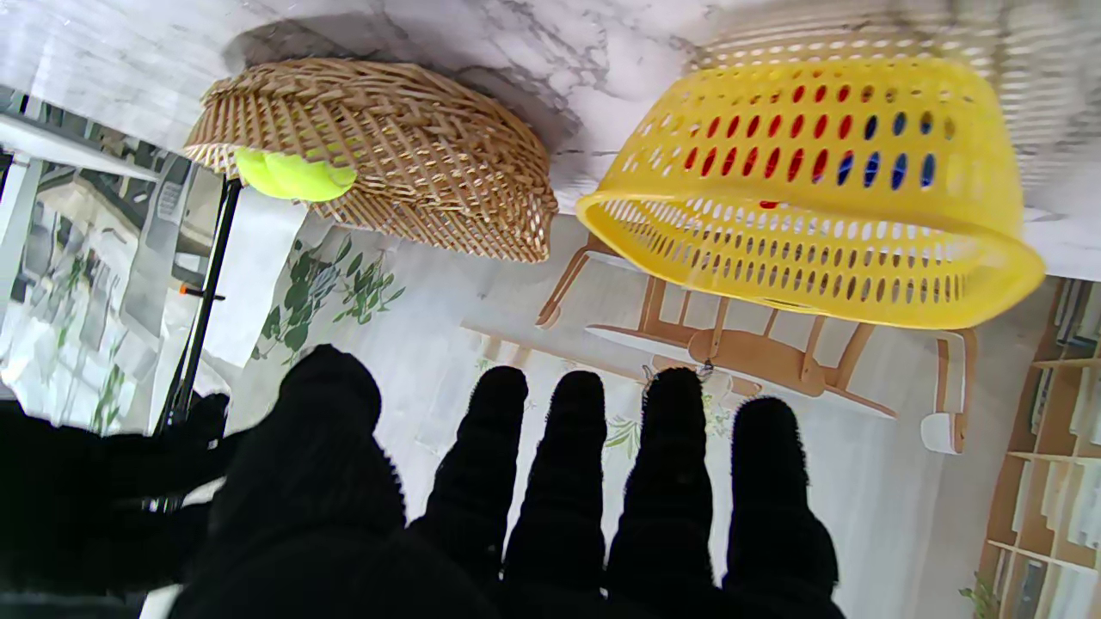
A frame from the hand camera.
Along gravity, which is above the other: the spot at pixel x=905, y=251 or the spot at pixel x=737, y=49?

spot at pixel x=905, y=251

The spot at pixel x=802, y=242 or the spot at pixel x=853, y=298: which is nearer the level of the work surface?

spot at pixel x=802, y=242

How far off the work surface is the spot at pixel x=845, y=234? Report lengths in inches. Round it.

1

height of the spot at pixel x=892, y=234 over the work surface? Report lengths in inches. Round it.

1

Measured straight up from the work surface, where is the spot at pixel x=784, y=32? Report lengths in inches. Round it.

0

